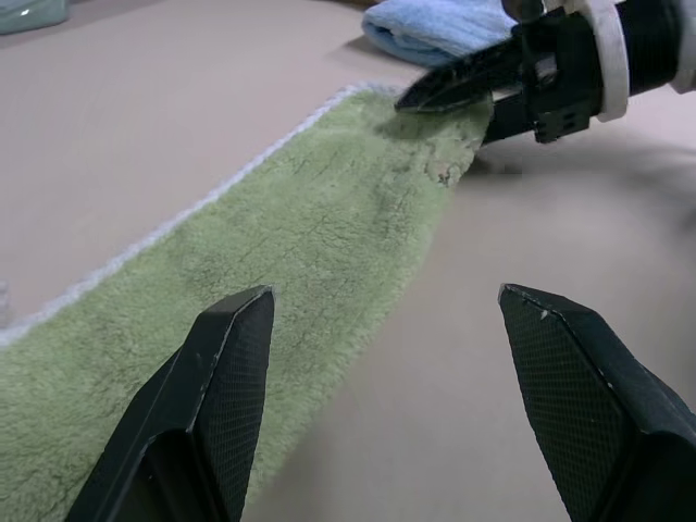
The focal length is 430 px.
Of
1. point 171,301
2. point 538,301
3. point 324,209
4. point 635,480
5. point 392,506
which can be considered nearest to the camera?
point 635,480

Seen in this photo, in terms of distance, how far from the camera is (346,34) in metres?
0.441

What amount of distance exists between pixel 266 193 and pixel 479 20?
0.273 meters

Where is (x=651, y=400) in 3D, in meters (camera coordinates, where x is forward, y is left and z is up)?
(0.060, -0.043, -0.020)

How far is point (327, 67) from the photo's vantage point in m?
0.372

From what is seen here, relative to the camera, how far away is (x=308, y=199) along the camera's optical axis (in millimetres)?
216

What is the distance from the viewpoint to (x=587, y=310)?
0.253 ft

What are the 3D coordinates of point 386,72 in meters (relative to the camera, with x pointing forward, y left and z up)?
(0.371, -0.033, 0.166)

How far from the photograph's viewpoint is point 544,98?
0.707 ft

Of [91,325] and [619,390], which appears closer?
[619,390]

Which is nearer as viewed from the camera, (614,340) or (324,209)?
(614,340)

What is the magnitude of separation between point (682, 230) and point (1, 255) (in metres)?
0.340

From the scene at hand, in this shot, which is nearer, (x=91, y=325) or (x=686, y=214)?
(x=91, y=325)

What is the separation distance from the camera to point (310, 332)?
0.517 ft

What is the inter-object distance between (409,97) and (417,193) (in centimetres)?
6.8

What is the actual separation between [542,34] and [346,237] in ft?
0.472

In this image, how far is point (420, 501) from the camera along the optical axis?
0.128m

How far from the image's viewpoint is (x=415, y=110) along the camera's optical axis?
25.4 cm

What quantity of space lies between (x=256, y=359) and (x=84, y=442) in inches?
2.80

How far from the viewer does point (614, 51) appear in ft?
0.655

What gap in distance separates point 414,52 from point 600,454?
15.49 inches

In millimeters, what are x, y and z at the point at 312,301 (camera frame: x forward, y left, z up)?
(167, 14, -15)

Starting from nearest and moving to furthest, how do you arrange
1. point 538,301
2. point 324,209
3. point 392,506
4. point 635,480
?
point 635,480 < point 538,301 < point 392,506 < point 324,209
